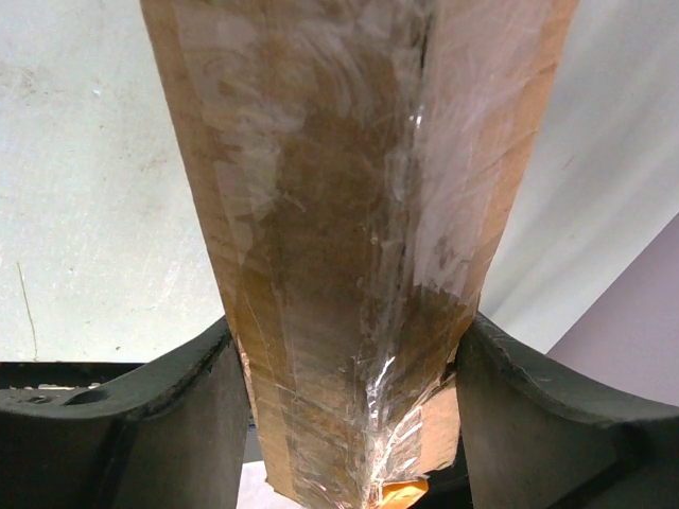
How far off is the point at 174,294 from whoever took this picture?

29.6 cm.

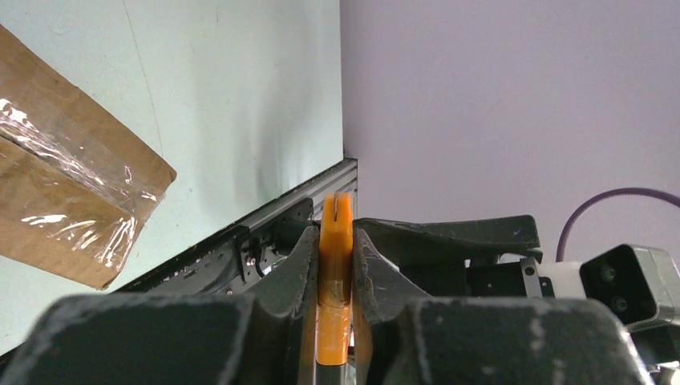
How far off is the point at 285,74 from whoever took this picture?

54.9 cm.

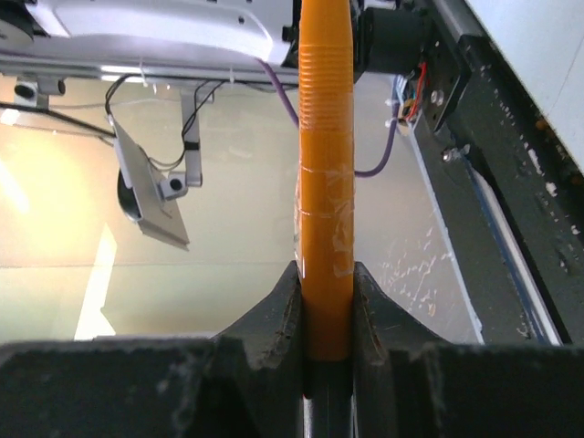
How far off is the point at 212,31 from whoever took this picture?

33.9 cm.

